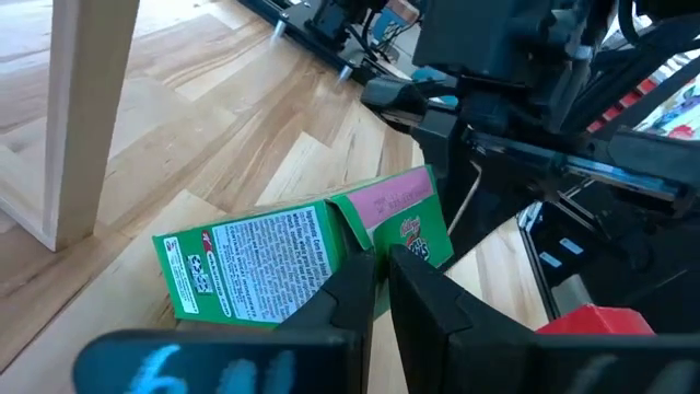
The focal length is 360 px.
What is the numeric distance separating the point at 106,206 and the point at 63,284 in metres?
0.049

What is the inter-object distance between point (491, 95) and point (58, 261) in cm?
22.5

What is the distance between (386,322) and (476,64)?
0.178m

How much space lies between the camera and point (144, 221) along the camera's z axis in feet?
0.660

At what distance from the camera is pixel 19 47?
0.762 ft

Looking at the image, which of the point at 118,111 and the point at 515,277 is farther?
the point at 515,277

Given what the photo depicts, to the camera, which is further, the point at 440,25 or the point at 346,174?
the point at 346,174

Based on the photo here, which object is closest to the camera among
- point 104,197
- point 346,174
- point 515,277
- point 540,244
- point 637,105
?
point 104,197

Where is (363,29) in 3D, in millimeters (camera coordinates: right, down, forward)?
(16, -255, 526)

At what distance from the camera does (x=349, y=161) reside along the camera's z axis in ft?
1.189

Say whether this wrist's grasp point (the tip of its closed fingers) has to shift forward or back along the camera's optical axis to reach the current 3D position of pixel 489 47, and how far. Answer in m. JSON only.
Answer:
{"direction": "forward", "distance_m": 0.032}

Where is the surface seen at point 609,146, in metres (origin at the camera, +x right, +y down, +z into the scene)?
(0.108, -0.023, 0.148)

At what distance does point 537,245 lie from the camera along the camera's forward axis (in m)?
0.612

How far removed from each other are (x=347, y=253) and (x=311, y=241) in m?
0.011

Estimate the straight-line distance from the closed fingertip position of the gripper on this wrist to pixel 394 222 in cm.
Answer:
1.6

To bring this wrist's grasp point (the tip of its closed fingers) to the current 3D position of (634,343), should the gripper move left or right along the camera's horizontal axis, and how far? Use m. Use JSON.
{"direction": "right", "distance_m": 0.018}

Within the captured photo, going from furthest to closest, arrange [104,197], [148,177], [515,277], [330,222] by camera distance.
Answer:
1. [515,277]
2. [148,177]
3. [104,197]
4. [330,222]

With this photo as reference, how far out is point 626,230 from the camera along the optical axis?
0.591m

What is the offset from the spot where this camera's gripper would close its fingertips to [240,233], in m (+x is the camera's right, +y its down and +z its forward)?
(-0.050, -0.007, 0.016)

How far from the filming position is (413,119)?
214 millimetres

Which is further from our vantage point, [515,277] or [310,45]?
[310,45]

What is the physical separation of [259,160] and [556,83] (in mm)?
213

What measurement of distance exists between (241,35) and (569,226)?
0.572 metres

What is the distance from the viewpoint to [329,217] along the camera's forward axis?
103 mm

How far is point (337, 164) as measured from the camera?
1.142 feet

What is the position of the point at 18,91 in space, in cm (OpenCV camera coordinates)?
(-20.1, -6.5, 21.1)

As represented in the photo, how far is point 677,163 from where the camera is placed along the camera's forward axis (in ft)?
0.434
